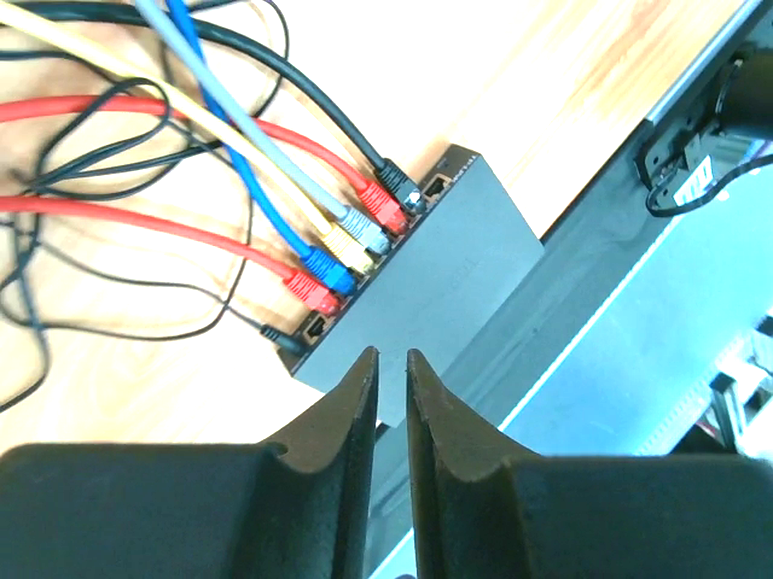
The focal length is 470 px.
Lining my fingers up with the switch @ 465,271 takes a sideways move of 4.4 centimeters to the right.
